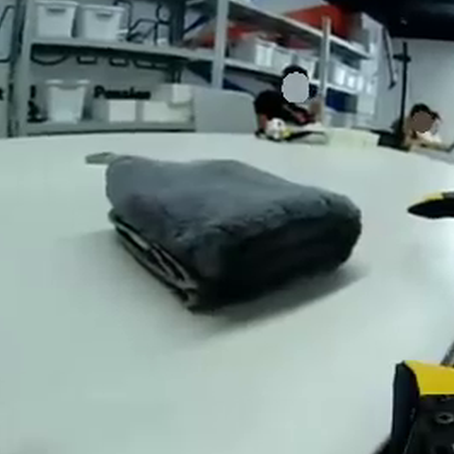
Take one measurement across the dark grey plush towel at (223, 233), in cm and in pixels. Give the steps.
Actual size ≈ 20.1 cm
Opposite edges: (118, 230), (357, 238)
Size in the image = √((357 - 118)² + (238 - 230)²) = 239 px
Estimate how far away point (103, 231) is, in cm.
34.8
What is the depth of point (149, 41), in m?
2.95
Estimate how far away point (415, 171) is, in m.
1.01
